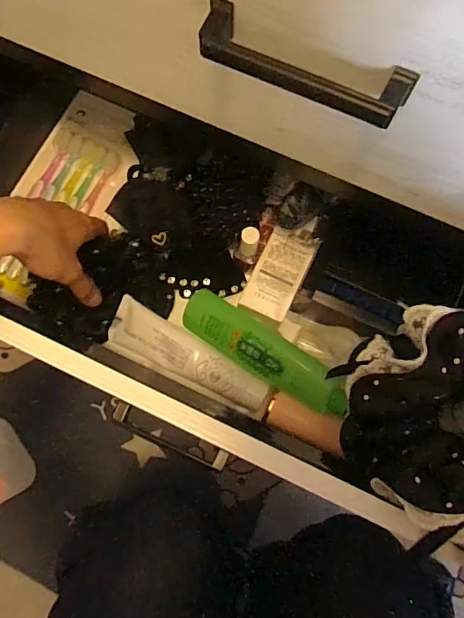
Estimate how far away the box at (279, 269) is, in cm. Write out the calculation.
Edge pixels: (300, 230), (258, 313)
True size ≈ 9.5 cm
Apparent size = √((300 - 258)² + (313 - 230)²) = 93 px
Focal length ≈ 450 px
Depth = focal length × true size / apparent size = 450 × 9.5 / 93 = 46.0 cm
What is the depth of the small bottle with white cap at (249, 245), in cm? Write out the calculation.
Edge pixels: (252, 226), (244, 262)
True size ≈ 3.7 cm
Apparent size = √((252 - 244)² + (262 - 226)²) = 37 px
Depth = focal length × true size / apparent size = 450 × 3.7 / 37 = 45.0 cm
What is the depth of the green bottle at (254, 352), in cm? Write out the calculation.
Edge pixels: (189, 299), (345, 410)
True size ≈ 18.5 cm
Apparent size = √((345 - 189)² + (410 - 299)²) = 191 px
Depth = focal length × true size / apparent size = 450 × 18.5 / 191 = 43.6 cm
